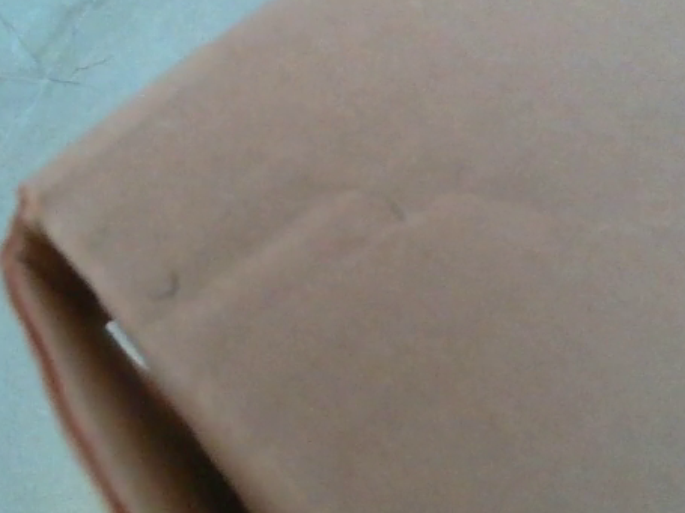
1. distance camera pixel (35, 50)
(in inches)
about 5.1 inches
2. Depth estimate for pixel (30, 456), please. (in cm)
about 11.1 centimetres
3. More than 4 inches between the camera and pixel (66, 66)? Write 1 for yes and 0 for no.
1
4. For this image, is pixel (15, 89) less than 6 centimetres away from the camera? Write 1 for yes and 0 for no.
0
